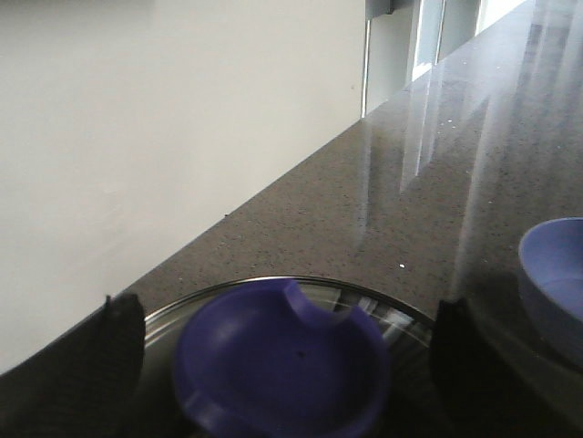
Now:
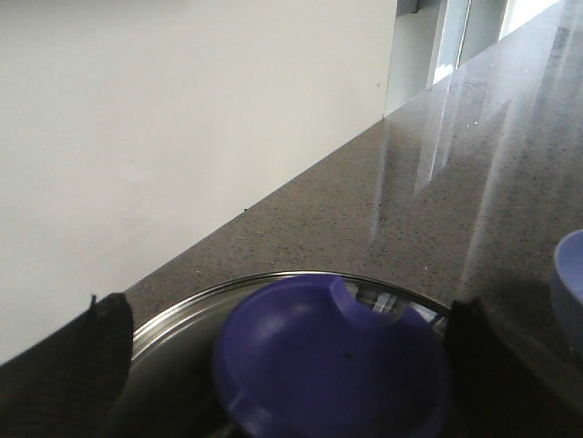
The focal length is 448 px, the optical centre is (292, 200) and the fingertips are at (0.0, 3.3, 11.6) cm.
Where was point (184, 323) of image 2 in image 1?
[160, 331]
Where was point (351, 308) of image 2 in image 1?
[305, 309]
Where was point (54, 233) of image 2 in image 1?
[36, 246]
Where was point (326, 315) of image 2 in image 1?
[282, 317]
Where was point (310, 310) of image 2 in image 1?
[266, 313]
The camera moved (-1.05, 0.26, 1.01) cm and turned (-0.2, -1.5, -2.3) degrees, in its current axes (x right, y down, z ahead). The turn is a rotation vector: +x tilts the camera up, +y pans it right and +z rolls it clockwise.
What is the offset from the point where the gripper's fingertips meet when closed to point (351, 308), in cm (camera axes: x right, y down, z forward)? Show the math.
Same point in image 1: (305, 309)
Lens distortion: small
Corrected for the turn = (305, 309) rotated by (0.2, 1.5, 2.3) degrees = (312, 308)
Disparity in x = 312 - 351 = -39 px
Pixels from centre = 312 - 292 = 20 px
Depth = (focal length * move right - pixels from centre * move ahead) / disparity = (448 * (-1.05) - 20 * 1.01) / (-39) = (-470.4 - 20.2) / (-39) = -490.6 / (-39) = 12.6 cm
Right of the camera = (x - centre x) * depth / focal length = (351 - 292) * 12.6 / 448 = 1.7 cm
Down from the camera = (y - centre y) * depth / focal length = (308 - 200) * 12.6 / 448 = 3.0 cm
From the fingertips = (right, down, depth) - fingertips = (1.7, 3.0, 12.6) - (0.0, 3.3, 11.6) = (1.7, -0.3, 1.0) cm
Is that point where the fingertips would close? maybe
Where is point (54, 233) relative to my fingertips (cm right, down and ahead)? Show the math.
Same point in image 1: (36, 246)
Lens distortion: small
Corrected for the turn = (36, 246) rotated by (0.2, 1.5, 2.3) degrees = (50, 234)
Disparity in x = 50 - 54 = -4 px, too small to triangulate
Depth ≈ 32.5 cm
Right of the camera ≈ -17.1 cm
Down from the camera ≈ 2.3 cm
From the fingertips = (right, down, depth) - fingertips = (-17.1, 2.3, 32.5) - (0.0, 3.3, 11.6) = (-17.1, -1.0, 20.9) cm
Is that point where the fingertips would close? no
